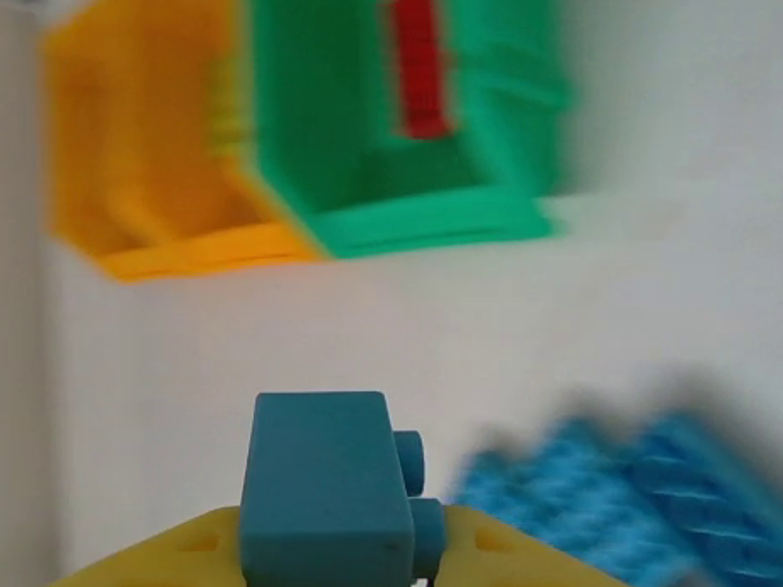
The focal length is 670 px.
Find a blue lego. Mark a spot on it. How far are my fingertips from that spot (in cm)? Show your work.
Where the fingertips would meet: at (341, 545), depth ≈ 9.4 cm
Blue lego: at (756, 545), depth ≈ 21.0 cm
Ahead = object depth - fingertip depth = 21.0 - 9.4 = 11.6 cm
Right of the fingertips ≈ 13.3 cm
Down from the fingertips ≈ 4.2 cm
Total distance = √(ahead² + right² + down²) = √(11.6² + 13.3² + 4.2²) = 18.1 cm
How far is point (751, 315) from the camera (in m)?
0.226
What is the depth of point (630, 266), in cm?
25.6
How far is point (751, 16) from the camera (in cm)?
22.3
